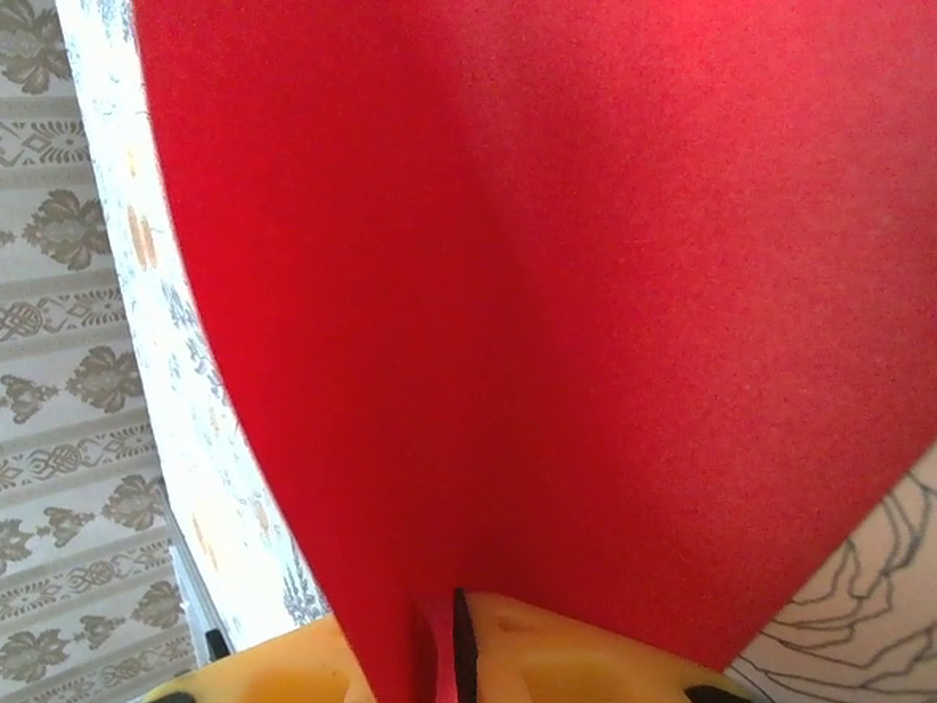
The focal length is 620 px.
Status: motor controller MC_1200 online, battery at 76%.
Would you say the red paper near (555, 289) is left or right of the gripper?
right
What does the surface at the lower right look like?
It is a pale surface with dark, curving line drawings like flower petals.
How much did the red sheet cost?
Can't tell from the photo.
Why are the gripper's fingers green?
They aren't green; the gripper's fingers are yellow-orange.
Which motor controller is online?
The motor controller online is MC_1200.
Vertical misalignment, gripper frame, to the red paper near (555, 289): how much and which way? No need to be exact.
5 centimetres up
